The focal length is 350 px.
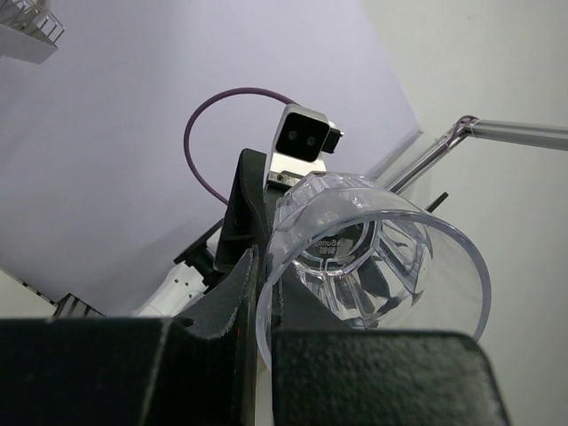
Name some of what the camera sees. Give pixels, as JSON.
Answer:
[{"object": "clear glass", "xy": [373, 257]}]

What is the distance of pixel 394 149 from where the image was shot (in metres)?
0.88

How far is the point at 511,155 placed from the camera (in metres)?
0.99

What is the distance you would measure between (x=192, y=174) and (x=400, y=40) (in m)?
0.57

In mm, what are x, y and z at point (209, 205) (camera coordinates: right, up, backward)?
(-158, 21, -746)

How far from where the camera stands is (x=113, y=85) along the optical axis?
0.62 metres

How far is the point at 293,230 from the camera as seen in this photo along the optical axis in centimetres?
12.2

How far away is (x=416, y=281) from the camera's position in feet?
0.50

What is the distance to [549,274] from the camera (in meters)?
1.21

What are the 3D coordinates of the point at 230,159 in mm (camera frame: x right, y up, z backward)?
(-111, 119, -740)

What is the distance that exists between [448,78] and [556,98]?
1.344ft

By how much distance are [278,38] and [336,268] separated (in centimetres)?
63.4

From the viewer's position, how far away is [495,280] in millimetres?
1141

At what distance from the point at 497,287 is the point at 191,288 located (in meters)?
1.04

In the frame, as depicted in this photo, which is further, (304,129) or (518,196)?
(518,196)

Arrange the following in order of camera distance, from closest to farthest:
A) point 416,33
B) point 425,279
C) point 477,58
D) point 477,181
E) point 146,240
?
point 425,279 → point 146,240 → point 416,33 → point 477,58 → point 477,181

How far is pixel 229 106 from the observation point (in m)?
0.70

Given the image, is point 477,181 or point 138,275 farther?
point 477,181
